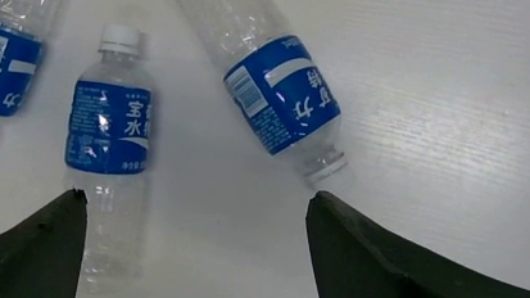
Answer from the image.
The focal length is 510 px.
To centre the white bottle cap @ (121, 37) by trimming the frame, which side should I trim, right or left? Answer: right
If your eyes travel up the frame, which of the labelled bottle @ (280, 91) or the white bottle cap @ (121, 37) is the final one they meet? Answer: the white bottle cap
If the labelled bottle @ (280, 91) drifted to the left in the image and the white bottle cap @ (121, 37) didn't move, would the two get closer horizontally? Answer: yes
